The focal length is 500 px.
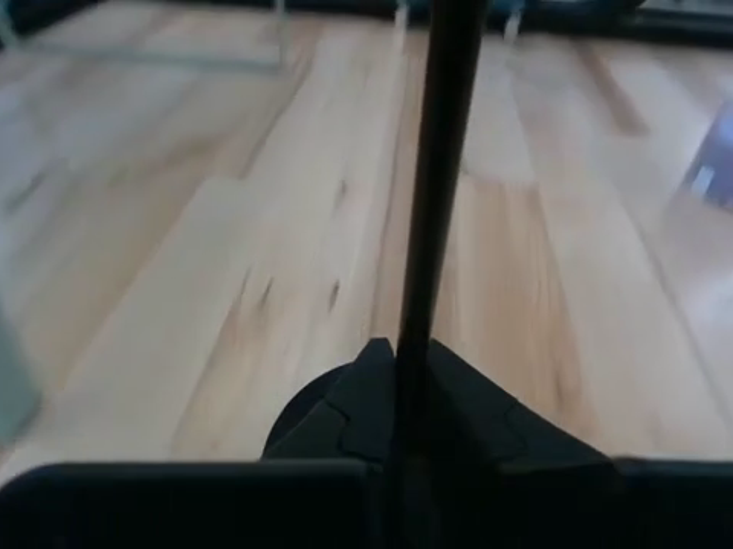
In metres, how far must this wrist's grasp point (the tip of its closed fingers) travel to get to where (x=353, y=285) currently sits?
0.098

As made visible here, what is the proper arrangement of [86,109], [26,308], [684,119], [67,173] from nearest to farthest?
[26,308]
[67,173]
[86,109]
[684,119]

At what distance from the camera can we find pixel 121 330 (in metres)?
0.181

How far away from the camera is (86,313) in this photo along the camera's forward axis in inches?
7.31

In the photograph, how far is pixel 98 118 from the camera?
311mm

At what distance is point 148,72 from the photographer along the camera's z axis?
37.2cm

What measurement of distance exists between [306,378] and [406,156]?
0.551 ft

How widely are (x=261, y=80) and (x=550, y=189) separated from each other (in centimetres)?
22.9

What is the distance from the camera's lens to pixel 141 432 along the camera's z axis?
150 mm

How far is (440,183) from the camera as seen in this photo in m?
0.067

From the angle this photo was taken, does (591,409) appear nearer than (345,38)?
Yes

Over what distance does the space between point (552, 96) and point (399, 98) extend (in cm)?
11.7

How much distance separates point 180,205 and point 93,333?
8.6cm

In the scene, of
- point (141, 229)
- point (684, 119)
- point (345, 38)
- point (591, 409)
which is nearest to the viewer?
point (591, 409)

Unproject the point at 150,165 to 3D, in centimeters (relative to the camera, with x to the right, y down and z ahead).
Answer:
(-11.9, -6.0, 27.0)

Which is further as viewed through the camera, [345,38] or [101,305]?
[345,38]

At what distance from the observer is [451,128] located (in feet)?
0.205

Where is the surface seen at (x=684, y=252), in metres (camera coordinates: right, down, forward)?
(0.151, -0.010, 0.235)

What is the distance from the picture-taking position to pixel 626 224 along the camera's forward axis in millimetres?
250

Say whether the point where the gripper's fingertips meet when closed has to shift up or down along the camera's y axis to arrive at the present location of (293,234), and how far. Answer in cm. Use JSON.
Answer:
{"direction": "up", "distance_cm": 3.9}

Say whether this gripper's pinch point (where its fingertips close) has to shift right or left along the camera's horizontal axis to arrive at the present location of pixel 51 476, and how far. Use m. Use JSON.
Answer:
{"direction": "left", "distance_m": 0.031}

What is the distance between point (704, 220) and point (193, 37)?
1.374 feet

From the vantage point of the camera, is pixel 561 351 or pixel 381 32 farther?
pixel 381 32

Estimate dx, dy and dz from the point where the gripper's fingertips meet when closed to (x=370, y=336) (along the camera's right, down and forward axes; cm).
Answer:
(-0.7, 0.3, 7.6)

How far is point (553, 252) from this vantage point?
0.230 m

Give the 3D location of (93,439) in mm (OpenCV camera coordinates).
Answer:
(-83, 50, 147)

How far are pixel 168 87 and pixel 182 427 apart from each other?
0.282 meters
